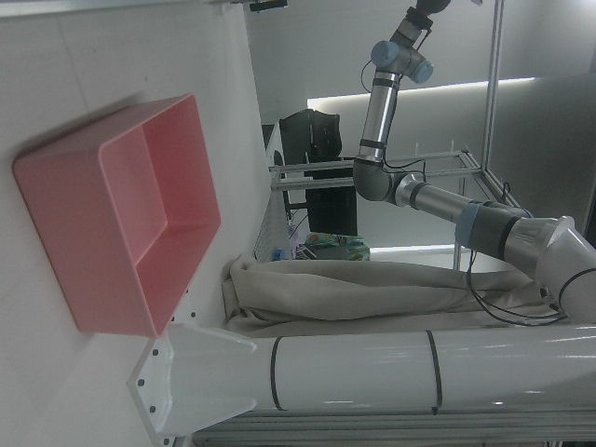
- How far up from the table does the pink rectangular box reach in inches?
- It stands 3.9 inches high.
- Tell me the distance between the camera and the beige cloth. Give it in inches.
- The depth is 42.0 inches.
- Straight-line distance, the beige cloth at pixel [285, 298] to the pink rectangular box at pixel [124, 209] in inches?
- Roughly 20.5 inches.
